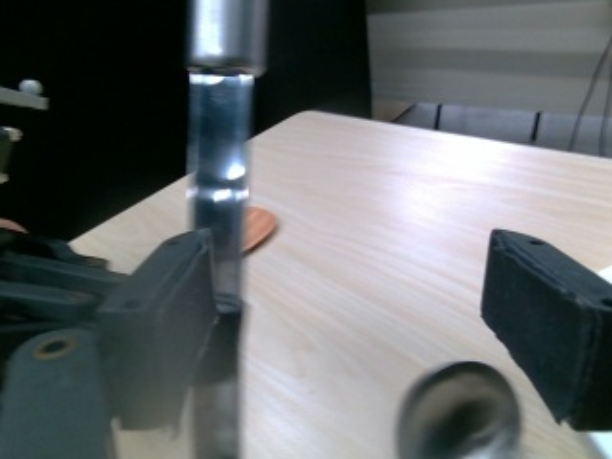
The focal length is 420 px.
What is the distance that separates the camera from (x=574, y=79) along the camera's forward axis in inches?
48.75

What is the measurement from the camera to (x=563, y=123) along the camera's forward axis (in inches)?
66.05

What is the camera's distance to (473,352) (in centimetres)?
26.7

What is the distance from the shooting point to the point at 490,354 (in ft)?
0.863

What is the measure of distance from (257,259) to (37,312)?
285 millimetres

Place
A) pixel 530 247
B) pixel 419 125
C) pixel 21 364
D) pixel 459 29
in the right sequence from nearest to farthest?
pixel 21 364, pixel 530 247, pixel 459 29, pixel 419 125

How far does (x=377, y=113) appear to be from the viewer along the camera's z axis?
1.984 meters

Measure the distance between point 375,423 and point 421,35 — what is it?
153.9 centimetres

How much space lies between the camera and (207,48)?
0.116 metres

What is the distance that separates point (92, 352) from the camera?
62mm

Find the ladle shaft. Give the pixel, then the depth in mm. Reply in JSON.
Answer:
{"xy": [220, 192], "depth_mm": 122}

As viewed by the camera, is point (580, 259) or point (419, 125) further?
point (419, 125)

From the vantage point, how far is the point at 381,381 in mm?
265

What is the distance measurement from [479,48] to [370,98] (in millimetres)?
406

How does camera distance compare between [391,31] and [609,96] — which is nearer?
[609,96]

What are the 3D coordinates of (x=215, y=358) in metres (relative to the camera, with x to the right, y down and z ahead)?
(-0.026, 0.038, 0.121)

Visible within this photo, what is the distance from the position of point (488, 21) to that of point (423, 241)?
4.164 feet

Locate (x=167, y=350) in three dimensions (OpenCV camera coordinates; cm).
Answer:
(-2.3, 2.1, 7.0)
